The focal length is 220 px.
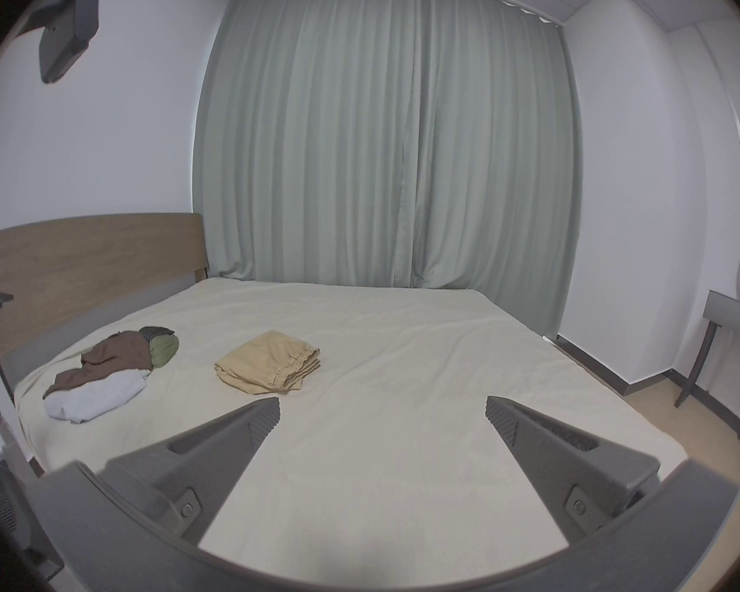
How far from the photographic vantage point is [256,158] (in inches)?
48.20

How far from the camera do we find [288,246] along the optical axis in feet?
4.695

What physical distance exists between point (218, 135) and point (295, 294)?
1.245 metres

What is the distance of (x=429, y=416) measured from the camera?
444 mm

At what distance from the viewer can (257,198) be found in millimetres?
1324

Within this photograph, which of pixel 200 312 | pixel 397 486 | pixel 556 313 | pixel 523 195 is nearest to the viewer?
pixel 397 486

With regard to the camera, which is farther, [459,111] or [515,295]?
[515,295]

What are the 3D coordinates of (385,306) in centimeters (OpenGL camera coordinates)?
(7.6, -5.5, -111.7)

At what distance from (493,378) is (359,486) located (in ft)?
1.511

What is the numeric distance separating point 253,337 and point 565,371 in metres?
1.078

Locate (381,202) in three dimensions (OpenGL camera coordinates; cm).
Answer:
(6.9, 59.2, -134.6)

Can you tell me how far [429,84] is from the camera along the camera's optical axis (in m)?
1.026

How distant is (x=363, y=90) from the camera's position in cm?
109.8

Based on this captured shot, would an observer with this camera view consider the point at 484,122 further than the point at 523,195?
No

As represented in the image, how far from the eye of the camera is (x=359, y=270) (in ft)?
4.926

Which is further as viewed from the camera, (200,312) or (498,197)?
(498,197)

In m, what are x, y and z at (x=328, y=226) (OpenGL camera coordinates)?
(-0.274, 0.448, -1.394)

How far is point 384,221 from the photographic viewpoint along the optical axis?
1.397 metres

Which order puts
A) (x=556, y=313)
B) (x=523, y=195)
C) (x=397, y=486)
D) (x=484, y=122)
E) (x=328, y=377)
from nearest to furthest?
(x=397, y=486) → (x=328, y=377) → (x=484, y=122) → (x=523, y=195) → (x=556, y=313)

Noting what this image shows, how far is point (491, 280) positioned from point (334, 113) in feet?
5.076

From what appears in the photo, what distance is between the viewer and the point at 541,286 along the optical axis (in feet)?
4.565

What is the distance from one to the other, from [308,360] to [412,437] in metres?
0.330

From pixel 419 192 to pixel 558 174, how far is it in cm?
106.4
